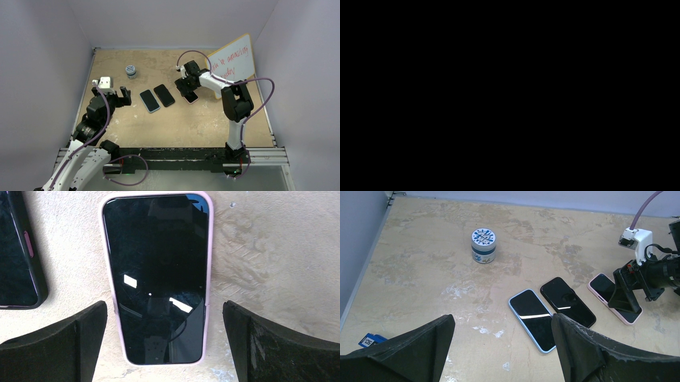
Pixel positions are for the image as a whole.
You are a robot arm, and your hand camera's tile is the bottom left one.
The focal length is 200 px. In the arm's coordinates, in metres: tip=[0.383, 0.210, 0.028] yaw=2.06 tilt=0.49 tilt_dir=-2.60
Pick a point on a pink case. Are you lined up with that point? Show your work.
Pink case: at (159, 273)
Going straight down, the gripper lands at: (165, 300)
Gap right in the image ≈ -0.005 m
Gap up in the image ≈ 0.022 m
Image right, in the arm's axes = (cos(yaw), sin(yaw)) = (cos(2.06), sin(2.06)) = (-0.470, 0.883)
Image up, in the arm's axes = (-sin(yaw), cos(yaw)) = (-0.883, -0.470)
Move = gap right × image right + gap up × image up = -0.005 × (-0.470, 0.883) + 0.022 × (-0.883, -0.470) = (-0.017, -0.015) m
Target = tip + move = (0.383, 0.210) + (-0.017, -0.015) = (0.366, 0.195) m
Distance to move = √((-0.017)² + (-0.015)²) = 0.023 m
Lined up (within 0.02 m)? 0.023 ≥ 0.02, so no
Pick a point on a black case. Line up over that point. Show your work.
Black case: at (3, 240)
Going straight down, the gripper lands at: (165, 300)
Gap right in the image ≈ -0.112 m
Gap up in the image ≈ 0.047 m
Image right, in the arm's axes = (cos(yaw), sin(yaw)) = (cos(2.06), sin(2.06)) = (-0.470, 0.883)
Image up, in the arm's axes = (-sin(yaw), cos(yaw)) = (-0.883, -0.470)
Move = gap right × image right + gap up × image up = -0.112 × (-0.470, 0.883) + 0.047 × (-0.883, -0.470) = (0.011, -0.121) m
Target = tip + move = (0.383, 0.210) + (0.011, -0.121) = (0.394, 0.089) m
Distance to move = √(0.011² + (-0.121)²) = 0.121 m
Lined up already (within 0.02 m)? 0.121 ≥ 0.02, so no
